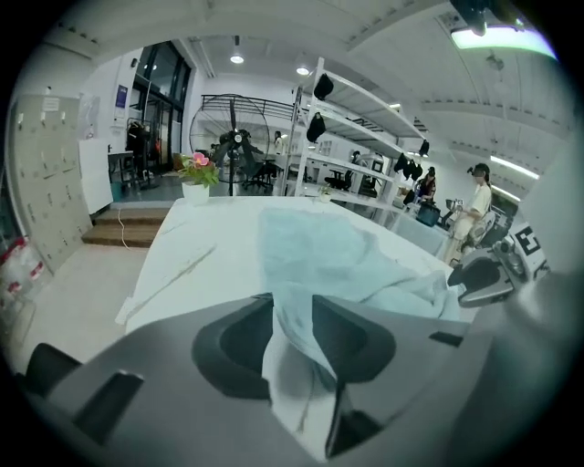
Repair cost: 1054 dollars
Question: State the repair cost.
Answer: The repair cost is 1054 dollars.

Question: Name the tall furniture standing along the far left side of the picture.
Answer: It is a set of lockers.

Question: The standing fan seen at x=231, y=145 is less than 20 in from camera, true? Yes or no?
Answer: no

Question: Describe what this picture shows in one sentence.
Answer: A gripper holds a light blue cloth over a white table in a large room with lockers, a standing fan, white shelving and people in the background.

